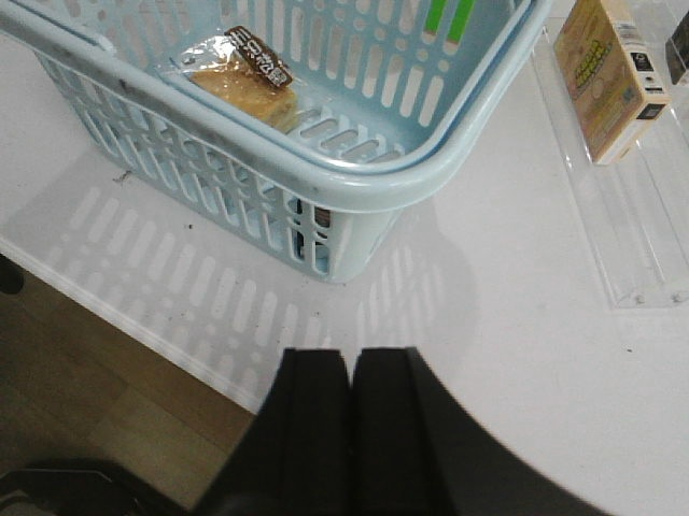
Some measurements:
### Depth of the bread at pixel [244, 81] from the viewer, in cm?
43.0 centimeters.

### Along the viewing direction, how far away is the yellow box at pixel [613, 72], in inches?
18.0 inches.

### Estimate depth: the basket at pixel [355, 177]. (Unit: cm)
23.7 centimeters.

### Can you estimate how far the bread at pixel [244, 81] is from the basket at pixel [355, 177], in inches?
9.2 inches.

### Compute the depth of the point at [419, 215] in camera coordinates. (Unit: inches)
17.9 inches.

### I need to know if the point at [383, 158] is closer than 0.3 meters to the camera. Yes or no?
No.

